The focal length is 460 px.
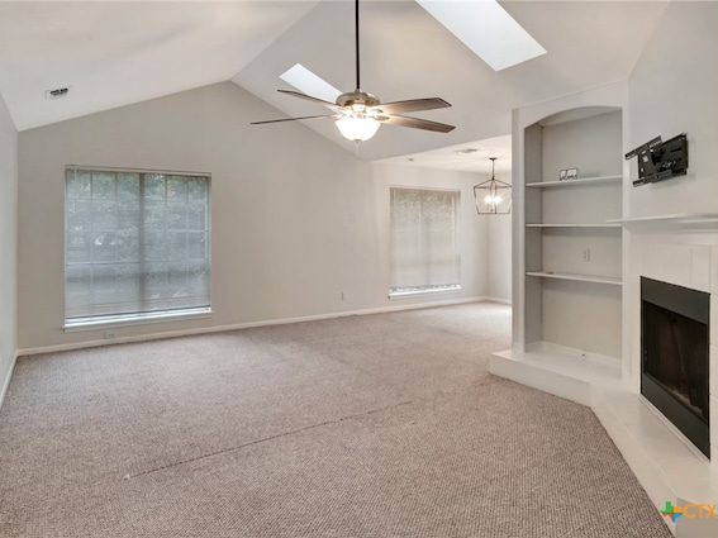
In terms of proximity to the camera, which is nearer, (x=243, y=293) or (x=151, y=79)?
(x=151, y=79)

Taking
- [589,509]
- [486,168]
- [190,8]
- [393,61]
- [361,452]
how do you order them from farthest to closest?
[486,168] > [393,61] > [190,8] > [361,452] > [589,509]

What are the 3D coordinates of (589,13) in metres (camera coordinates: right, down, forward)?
(1.53, -1.70, 3.03)

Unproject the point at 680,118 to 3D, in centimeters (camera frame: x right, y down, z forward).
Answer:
(180, -84, 255)

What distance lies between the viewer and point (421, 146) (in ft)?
19.9

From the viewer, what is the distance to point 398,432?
3.01 metres

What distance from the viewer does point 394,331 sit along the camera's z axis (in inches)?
243

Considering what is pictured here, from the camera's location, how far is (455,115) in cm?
499

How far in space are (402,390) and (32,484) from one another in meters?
2.50

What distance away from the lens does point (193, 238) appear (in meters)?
6.02

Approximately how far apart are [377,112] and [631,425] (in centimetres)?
252

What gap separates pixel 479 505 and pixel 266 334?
13.7 feet

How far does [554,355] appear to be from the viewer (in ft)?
14.0

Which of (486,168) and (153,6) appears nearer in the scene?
(153,6)

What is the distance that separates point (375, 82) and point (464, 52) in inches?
47.5

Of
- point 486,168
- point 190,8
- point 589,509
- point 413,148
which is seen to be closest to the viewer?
point 589,509

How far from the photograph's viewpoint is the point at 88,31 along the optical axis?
2990 millimetres

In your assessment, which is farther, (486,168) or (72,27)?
(486,168)

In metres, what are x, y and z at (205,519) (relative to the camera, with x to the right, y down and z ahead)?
(-0.70, 1.14, 2.10)

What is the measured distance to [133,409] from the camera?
11.3 feet

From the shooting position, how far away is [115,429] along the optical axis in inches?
121

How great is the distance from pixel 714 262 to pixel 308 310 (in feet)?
18.0

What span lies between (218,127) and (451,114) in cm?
309
